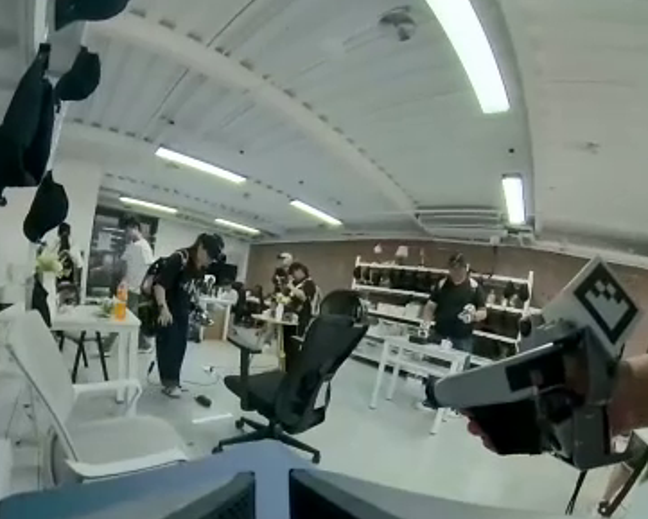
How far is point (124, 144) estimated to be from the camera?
3.114m

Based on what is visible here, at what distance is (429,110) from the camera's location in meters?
2.475

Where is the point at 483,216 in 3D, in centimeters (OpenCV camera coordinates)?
(235.0, -70.9, 397.0)

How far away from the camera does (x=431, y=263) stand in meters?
4.665

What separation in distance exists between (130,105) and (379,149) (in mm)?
2866

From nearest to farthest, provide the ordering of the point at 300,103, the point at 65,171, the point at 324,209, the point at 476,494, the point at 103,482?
the point at 103,482
the point at 476,494
the point at 300,103
the point at 65,171
the point at 324,209

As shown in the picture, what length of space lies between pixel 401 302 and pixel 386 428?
268.7 cm

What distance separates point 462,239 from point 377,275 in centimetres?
155.2

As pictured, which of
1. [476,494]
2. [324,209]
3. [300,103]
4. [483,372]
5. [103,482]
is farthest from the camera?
[324,209]

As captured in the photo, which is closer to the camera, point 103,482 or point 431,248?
point 103,482

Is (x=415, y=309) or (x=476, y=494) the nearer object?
(x=476, y=494)

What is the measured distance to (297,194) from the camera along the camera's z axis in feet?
16.082

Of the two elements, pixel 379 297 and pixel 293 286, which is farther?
pixel 379 297

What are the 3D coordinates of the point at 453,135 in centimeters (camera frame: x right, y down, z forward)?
(131.4, -128.2, 273.2)

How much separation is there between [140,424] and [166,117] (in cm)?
331.9

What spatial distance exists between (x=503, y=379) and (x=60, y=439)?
0.785 metres

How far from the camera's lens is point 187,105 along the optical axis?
2.616 m

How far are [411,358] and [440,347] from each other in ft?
1.467

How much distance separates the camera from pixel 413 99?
7.823 ft

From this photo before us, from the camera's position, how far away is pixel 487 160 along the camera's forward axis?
116.42 inches

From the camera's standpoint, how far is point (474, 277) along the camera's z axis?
404.6 cm

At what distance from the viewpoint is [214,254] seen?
1.963m

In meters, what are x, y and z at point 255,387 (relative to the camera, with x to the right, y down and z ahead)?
(-0.384, 0.735, 1.408)
